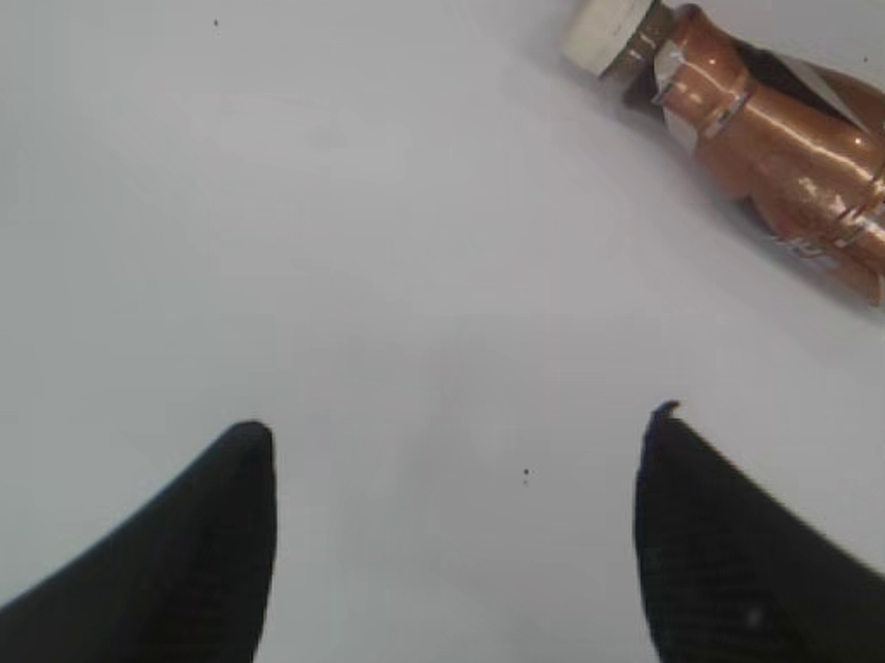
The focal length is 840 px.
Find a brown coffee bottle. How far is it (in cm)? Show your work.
Position in the image: (801, 166)
Opposite edges: (753, 211), (843, 75)
Size in pixels = sqrt((843 - 753)^2 + (211 - 75)^2) = 163 px
Actual size: about 4.9 cm
Distance from the camera = focal length * actual size / size in pixels = 840 * 4.9 / 163 = 25.3 cm
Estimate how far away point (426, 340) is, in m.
0.300
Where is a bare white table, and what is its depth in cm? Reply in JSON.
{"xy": [235, 217], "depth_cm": 29.1}
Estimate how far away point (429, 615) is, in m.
0.303
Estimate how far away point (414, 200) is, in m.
0.297
